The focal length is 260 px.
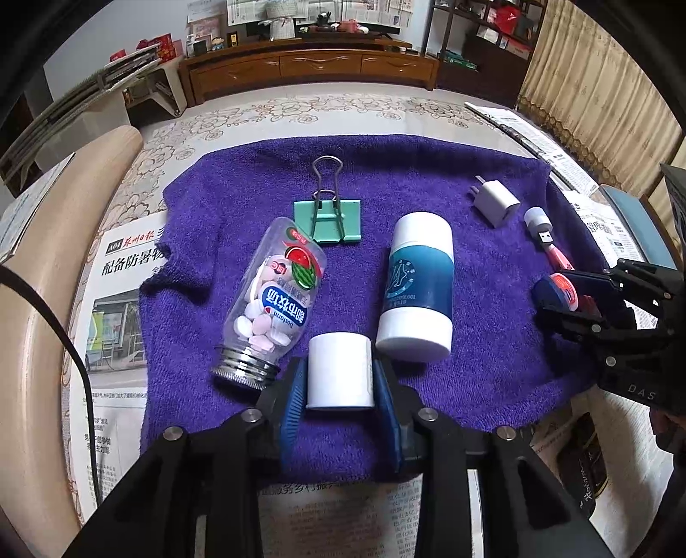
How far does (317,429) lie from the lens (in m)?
0.104

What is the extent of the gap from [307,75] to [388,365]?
1.949m

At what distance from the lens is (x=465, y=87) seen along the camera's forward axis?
1.508 meters

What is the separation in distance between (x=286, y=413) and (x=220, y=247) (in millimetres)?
120

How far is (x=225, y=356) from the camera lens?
10.0 centimetres

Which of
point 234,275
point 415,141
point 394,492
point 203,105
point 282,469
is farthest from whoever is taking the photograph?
point 203,105

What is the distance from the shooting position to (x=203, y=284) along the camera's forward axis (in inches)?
5.01

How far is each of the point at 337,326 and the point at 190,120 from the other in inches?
14.97

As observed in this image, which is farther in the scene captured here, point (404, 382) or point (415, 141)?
point (415, 141)

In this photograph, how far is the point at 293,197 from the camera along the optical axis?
0.587 feet

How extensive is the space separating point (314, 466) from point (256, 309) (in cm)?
6.5

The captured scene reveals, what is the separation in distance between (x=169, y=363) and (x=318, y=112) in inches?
12.59

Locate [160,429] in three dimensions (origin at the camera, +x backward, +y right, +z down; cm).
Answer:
(-8.0, -7.3, 5.3)

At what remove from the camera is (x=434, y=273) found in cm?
11.6

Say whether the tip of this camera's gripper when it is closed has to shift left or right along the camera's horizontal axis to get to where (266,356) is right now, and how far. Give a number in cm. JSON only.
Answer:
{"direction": "left", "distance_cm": 3.0}

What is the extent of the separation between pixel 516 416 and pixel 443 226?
0.335ft

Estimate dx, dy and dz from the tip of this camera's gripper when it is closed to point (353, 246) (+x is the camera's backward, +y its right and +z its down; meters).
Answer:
(-0.032, 0.009, -0.068)

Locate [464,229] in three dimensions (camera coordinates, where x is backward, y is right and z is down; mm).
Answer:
(-176, 93, -52)

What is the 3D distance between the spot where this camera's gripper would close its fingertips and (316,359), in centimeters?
2.7

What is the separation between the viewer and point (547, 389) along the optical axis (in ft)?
0.304

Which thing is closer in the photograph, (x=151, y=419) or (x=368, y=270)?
(x=151, y=419)

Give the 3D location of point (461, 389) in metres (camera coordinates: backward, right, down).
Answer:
(-0.124, 0.065, 0.048)

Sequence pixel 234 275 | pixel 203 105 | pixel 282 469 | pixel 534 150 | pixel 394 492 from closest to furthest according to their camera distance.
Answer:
pixel 282 469
pixel 394 492
pixel 234 275
pixel 534 150
pixel 203 105

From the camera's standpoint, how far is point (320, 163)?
182 millimetres

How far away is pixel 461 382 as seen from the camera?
0.412ft

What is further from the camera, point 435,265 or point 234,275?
point 234,275

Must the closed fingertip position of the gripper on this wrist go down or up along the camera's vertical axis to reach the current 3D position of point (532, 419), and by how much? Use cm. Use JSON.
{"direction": "down", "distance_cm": 2.0}
